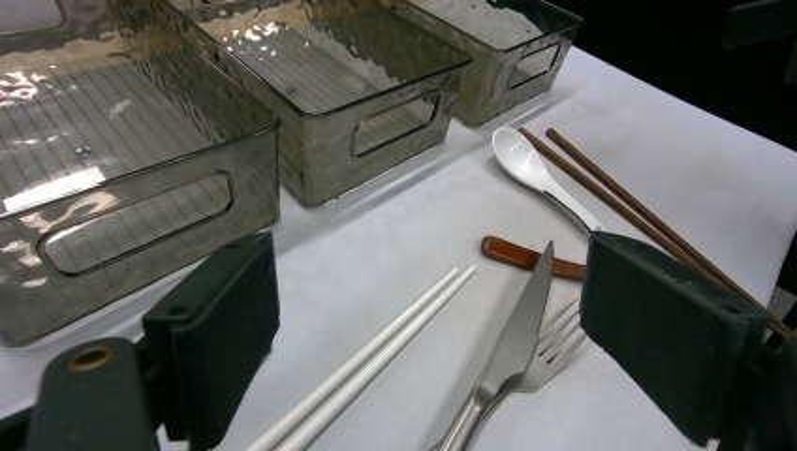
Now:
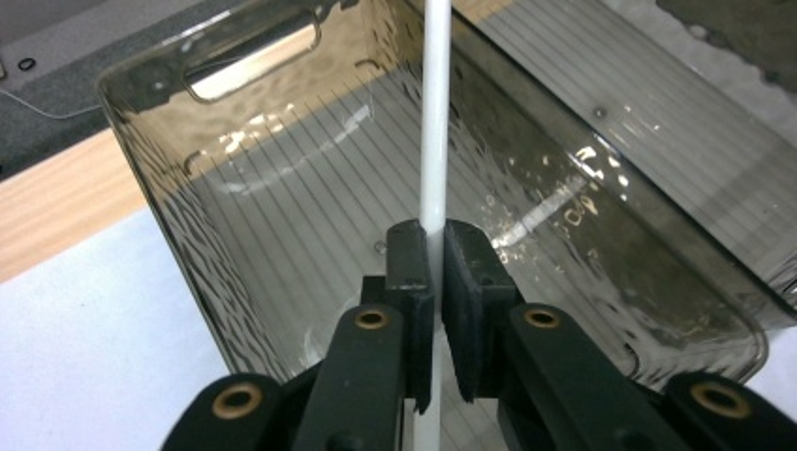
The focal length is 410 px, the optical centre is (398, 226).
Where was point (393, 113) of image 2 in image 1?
[129, 82]
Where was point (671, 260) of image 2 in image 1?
[246, 99]
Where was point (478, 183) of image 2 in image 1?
[185, 121]
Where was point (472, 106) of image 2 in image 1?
[170, 57]
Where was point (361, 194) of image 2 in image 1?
[81, 122]
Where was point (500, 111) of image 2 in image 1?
[181, 53]
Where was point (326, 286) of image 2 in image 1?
[19, 172]
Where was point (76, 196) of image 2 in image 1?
out of view
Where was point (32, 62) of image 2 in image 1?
out of view
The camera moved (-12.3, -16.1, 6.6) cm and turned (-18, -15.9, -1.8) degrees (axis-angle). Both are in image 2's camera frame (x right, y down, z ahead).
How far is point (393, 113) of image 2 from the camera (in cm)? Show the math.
In image 1: (129, 82)
Lens distortion: small
Corrected for the turn = (129, 82) rotated by (18, 15.9, 1.8) degrees = (247, -60)
Shift in y = -60 − 113 = -173 px
Pixels from centre = -60 − 226 = -286 px
Depth = (focal length × move down − pixels from centre × move ahead) ÷ shift = (410 × (-16.1) − (-286) × 6.6) ÷ (-173) = (-6601 − (-1887.6)) ÷ (-173) = -4713.4 ÷ (-173) = 27.2 cm
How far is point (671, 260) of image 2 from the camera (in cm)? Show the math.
In image 1: (246, 99)
Lens distortion: small
Corrected for the turn = (246, 99) rotated by (18, 15.9, 1.8) degrees = (359, -53)
Shift in y = -53 − 260 = -313 px
Pixels from centre = -53 − 226 = -279 px
Depth = (focal length × move down − pixels from centre × move ahead) ÷ shift = (410 × (-16.1) − (-279) × 6.6) ÷ (-313) = (-6601 − (-1841.4)) ÷ (-313) = -4759.6 ÷ (-313) = 15.2 cm
